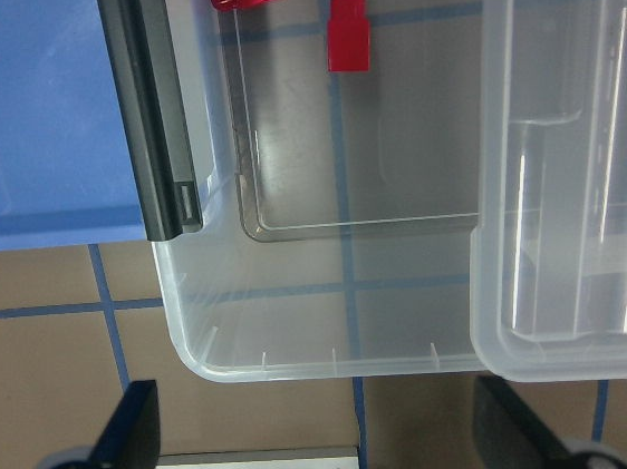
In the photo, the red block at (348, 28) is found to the right of the gripper.
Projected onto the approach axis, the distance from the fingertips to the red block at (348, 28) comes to 23.7cm.
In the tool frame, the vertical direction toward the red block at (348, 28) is up.
